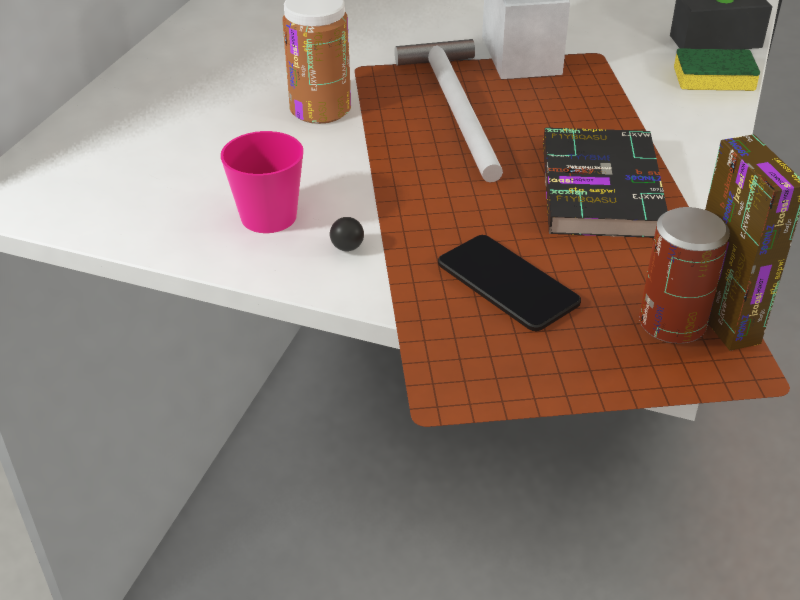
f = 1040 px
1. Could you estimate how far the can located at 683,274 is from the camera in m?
0.96 metres
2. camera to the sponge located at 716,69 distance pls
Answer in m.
1.38 metres
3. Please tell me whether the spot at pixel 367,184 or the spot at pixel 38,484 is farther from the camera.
the spot at pixel 38,484
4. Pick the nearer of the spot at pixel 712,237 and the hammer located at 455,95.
the spot at pixel 712,237
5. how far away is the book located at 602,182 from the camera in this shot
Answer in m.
1.19 metres
